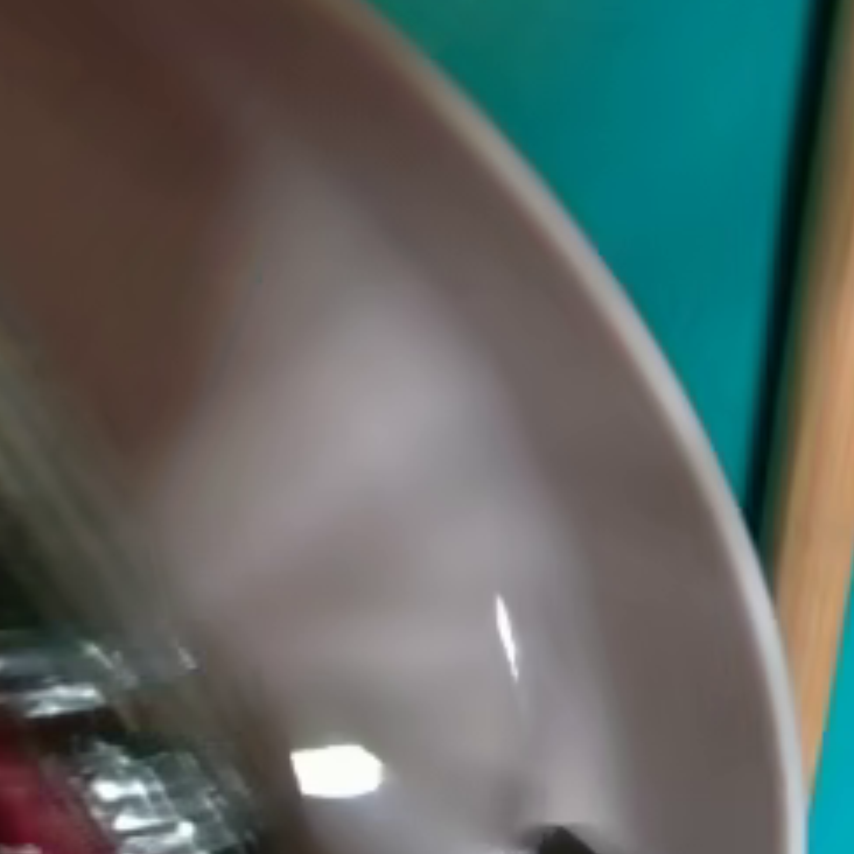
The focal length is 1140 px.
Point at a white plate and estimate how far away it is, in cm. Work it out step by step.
Location: (306, 292)
Endpoints: (123, 483), (568, 225)
Span in the image = √((568 − 123)² + (483 − 225)²) = 514 px
Actual span ≈ 3.8 cm
Depth = focal length × actual span ÷ span in the image = 1140 × 3.8 ÷ 514 = 8.4 cm
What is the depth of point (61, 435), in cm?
8.6
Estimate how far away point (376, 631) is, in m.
0.094
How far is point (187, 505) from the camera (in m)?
0.089
